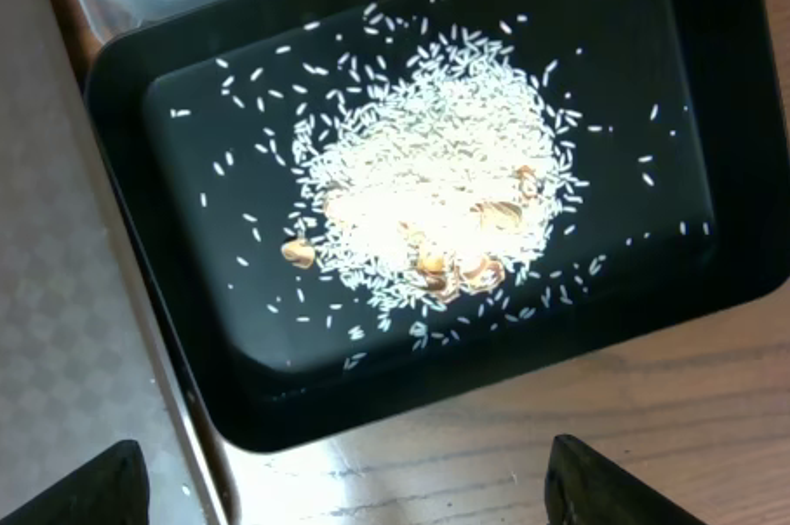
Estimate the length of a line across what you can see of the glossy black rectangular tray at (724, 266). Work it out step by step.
Actual span ≈ 27.9 cm
Opposite edges: (138, 260), (772, 57)
Span in the image = √((772 − 138)² + (260 − 57)²) = 666 px
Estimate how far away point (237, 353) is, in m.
0.286
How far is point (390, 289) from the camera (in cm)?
28.1
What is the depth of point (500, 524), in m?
0.311
